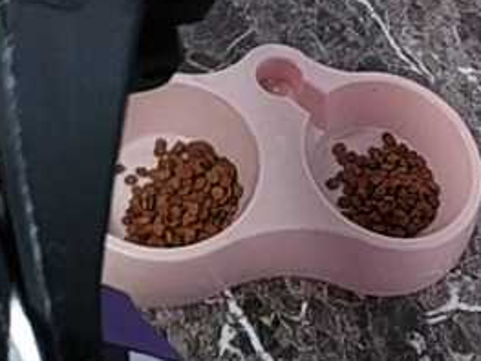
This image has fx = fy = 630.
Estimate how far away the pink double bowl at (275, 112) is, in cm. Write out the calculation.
Physical size ≈ 15.9 cm
Edges: (286, 49), (296, 276)
Apparent size = sqrt((296 - 286)^2 + (276 - 49)^2) = 227 px
Depth = focal length * physical size / apparent size = 630 * 15.9 / 227 = 44.1 cm
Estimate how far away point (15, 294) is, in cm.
8.2
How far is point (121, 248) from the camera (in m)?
0.37
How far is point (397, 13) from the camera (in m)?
0.52
